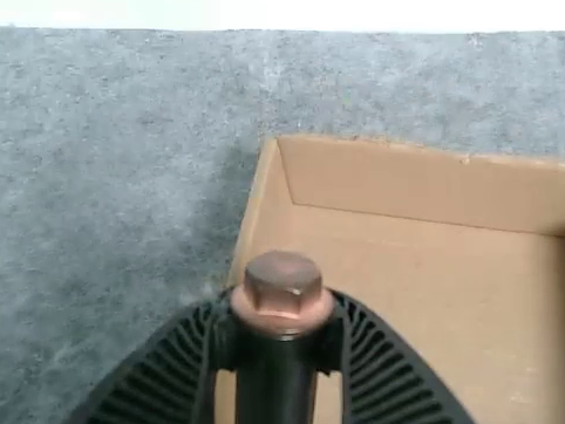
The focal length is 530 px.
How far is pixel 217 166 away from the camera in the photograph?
0.873ft

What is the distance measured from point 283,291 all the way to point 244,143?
0.174 m

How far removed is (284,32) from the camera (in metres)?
0.313

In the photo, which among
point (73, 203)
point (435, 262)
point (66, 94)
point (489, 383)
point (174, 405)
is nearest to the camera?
point (174, 405)

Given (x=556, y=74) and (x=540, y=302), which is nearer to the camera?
(x=540, y=302)

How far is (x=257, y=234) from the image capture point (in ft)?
0.634

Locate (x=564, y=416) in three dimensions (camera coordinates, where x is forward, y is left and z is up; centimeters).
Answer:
(19.4, -10.5, -7.6)

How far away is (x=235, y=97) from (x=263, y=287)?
19.8cm

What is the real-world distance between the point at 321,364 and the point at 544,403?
0.128 m

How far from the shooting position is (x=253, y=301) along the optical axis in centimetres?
11.0

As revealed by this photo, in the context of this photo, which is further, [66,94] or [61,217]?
[66,94]

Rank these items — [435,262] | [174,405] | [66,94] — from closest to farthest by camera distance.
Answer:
[174,405], [435,262], [66,94]

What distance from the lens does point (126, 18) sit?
0.320m

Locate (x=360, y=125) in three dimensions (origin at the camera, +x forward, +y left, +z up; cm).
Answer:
(27.3, -4.1, 4.5)

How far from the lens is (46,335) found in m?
0.227

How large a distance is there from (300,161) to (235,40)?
0.130 metres

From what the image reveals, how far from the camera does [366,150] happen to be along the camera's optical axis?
0.203 metres

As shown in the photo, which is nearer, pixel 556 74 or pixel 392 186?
pixel 392 186

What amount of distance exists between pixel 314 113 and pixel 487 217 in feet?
0.344

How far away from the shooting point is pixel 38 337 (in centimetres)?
22.6

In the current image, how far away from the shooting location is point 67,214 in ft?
0.845

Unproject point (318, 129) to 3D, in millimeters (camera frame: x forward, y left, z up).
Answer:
(274, -19, 43)

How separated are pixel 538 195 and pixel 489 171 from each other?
0.025m
